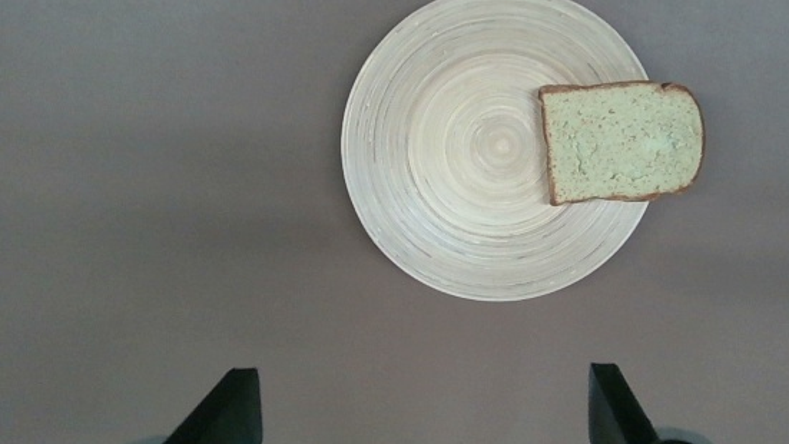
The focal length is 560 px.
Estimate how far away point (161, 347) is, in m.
0.602
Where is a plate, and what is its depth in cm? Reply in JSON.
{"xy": [443, 146], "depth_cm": 55.1}
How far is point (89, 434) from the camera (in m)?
0.621
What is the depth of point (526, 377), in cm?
60.8
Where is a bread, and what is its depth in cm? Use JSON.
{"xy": [622, 143], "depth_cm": 50.9}
